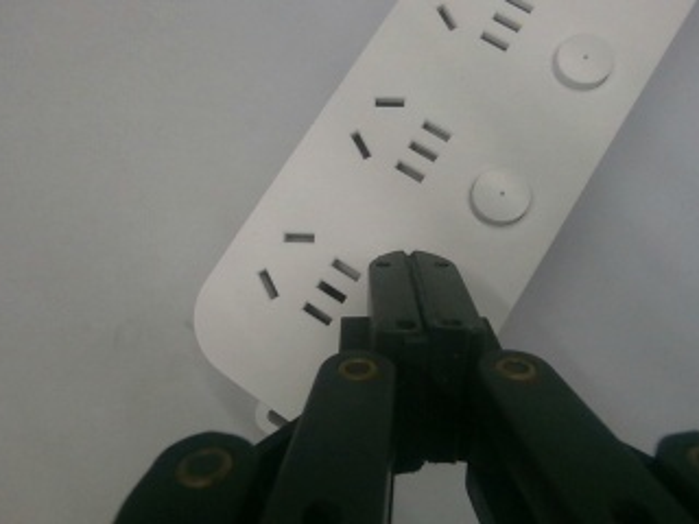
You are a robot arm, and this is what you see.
Using depth, how far is the surface at <46, 477> from the surface at <20, 442> (mm)? No need to be exact.

Approx. 14 mm

Using depth, how far is the surface at <156, 60> from the surface at <405, 295> (mm)? No need to be exact.

Approx. 135 mm

Using depth, how far is the surface at <25, 415> from the surface at <86, 101> (mm)? No need to be exact.

Approx. 104 mm

I'm trying to tell which is farther from the camera, the surface at <405, 295> or the surface at <86, 101>.

The surface at <86, 101>

Looking at this photo, what's the depth of the surface at <95, 420> (mm)? No need to be exact.

Approx. 145 mm

